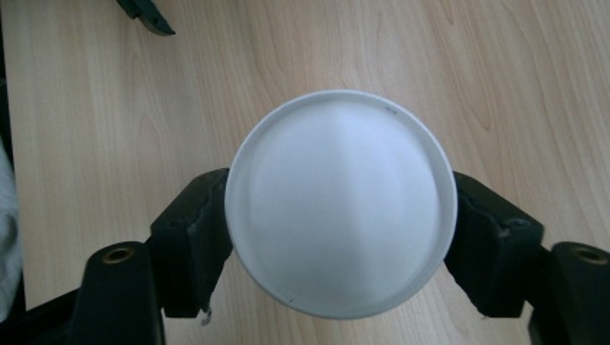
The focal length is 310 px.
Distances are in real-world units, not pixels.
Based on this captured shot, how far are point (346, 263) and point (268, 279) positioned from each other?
2.0 cm

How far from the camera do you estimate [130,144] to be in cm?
27.6

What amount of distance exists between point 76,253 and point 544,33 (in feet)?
1.449

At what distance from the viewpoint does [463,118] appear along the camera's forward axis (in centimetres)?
25.9

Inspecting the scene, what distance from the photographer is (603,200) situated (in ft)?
0.798

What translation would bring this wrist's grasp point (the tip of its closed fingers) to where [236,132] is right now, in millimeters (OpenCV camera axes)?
(-67, -40, 158)

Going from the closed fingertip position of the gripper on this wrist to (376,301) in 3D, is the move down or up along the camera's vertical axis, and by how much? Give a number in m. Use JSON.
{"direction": "down", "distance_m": 0.025}

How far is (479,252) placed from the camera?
73 millimetres

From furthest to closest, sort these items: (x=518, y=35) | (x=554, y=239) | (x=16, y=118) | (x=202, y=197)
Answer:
(x=16, y=118)
(x=518, y=35)
(x=554, y=239)
(x=202, y=197)

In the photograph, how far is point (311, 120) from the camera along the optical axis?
81mm

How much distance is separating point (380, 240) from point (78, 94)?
32.0 centimetres

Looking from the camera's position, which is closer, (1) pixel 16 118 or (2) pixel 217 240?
(2) pixel 217 240

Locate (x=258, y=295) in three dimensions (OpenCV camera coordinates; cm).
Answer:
(-3.7, 10.0, 25.2)

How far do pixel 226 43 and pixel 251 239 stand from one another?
248 millimetres

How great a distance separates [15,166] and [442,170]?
1.182 feet

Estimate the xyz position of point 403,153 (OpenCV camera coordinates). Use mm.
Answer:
(25, -5, 80)

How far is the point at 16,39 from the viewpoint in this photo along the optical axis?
297 millimetres

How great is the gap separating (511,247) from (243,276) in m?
0.221

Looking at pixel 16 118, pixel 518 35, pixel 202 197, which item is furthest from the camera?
pixel 16 118

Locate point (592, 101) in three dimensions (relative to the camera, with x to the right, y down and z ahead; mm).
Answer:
(235, -58, 254)

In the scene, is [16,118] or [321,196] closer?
[321,196]

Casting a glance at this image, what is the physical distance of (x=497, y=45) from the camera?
26.5 cm

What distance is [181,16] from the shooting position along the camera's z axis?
28.8 centimetres

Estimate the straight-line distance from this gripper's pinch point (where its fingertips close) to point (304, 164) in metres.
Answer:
0.033

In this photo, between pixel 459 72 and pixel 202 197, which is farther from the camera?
pixel 459 72

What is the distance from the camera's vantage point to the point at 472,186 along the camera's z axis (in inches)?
3.29

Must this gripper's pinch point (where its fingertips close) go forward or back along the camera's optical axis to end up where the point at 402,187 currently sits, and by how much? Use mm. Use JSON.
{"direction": "back", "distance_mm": 33}
